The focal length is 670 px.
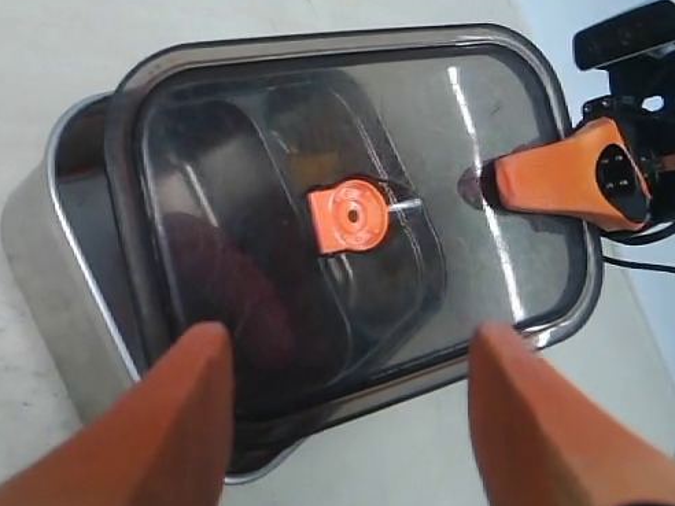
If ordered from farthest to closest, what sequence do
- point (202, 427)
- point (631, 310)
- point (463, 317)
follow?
point (631, 310), point (463, 317), point (202, 427)

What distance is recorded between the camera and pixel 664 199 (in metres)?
0.323

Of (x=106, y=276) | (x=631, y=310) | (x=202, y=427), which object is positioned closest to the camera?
(x=202, y=427)

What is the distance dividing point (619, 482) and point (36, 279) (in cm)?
24.7

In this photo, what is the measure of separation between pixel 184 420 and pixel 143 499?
0.054 feet

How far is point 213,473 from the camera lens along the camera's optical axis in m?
0.108

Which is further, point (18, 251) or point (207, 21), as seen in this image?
point (207, 21)

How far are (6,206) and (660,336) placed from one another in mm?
807

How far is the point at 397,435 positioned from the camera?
413mm

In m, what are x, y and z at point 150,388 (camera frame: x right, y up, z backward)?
(-0.025, -0.018, -0.094)

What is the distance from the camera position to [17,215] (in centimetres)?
27.4

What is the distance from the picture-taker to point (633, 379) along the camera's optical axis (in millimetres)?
744

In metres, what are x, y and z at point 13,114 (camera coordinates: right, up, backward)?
(-0.138, 0.059, -0.286)

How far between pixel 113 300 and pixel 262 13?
0.286m

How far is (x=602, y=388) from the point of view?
0.674m

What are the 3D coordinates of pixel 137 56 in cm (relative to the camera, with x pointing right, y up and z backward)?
(-10.4, 10.3, -34.8)

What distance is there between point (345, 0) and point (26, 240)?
35.1cm

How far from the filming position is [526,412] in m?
0.091

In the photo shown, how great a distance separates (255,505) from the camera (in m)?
0.321

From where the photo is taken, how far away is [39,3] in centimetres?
31.2

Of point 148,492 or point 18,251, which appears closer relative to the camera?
point 148,492

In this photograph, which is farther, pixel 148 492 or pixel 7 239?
pixel 7 239

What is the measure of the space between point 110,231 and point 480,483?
337mm
